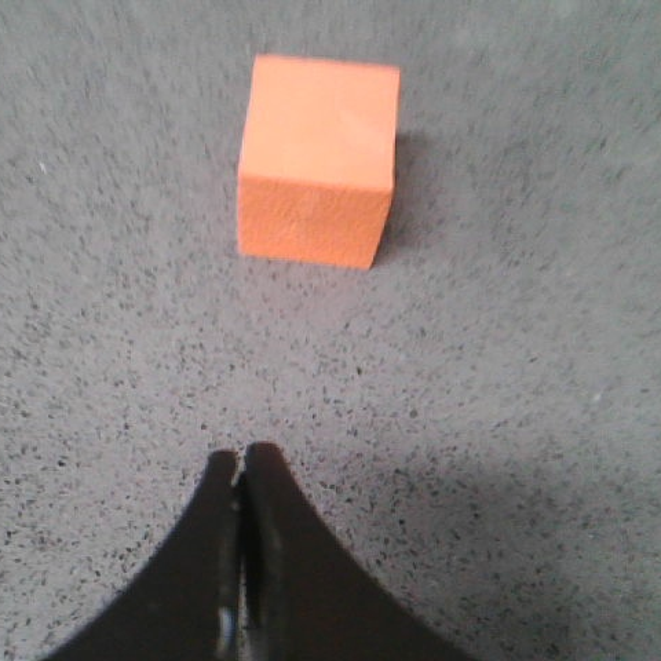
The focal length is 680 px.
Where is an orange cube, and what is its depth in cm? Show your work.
Position in the image: (316, 171)
Opposite edges: (241, 154), (393, 168)
Span in pixels = sqrt((393 - 241)^2 + (168 - 154)^2) = 153 px
Actual span ≈ 5.7 cm
Depth = focal length * actual span / span in pixels = 680 * 5.7 / 153 = 25.3 cm
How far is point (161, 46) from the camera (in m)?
0.365
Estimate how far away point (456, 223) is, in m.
0.313
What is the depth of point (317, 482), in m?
0.258
